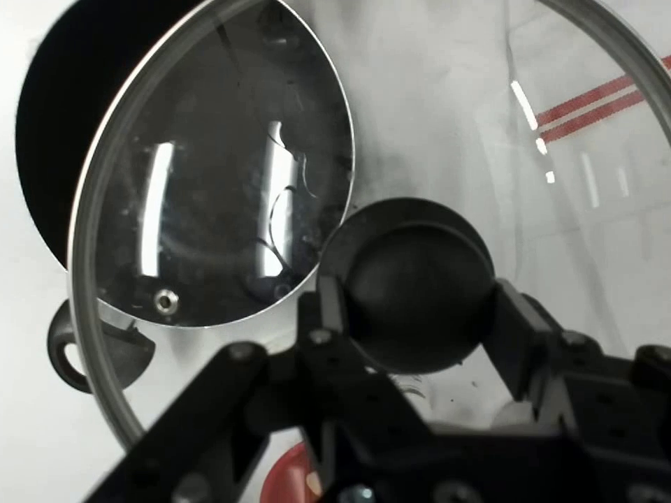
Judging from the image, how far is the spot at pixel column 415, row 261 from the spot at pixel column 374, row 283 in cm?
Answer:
around 1.5cm
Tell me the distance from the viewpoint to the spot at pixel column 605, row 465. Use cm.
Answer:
around 7.9cm
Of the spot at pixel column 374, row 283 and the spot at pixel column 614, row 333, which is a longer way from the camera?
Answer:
the spot at pixel column 614, row 333
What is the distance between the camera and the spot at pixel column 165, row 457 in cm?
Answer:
around 8.5cm
